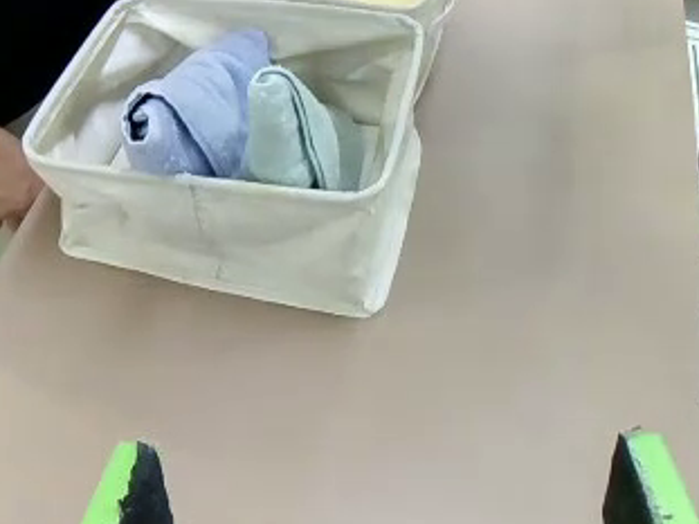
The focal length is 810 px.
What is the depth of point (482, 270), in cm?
67.1
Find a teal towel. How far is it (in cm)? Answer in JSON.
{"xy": [304, 145], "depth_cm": 54.4}
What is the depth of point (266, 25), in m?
0.689
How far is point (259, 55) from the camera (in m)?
0.661
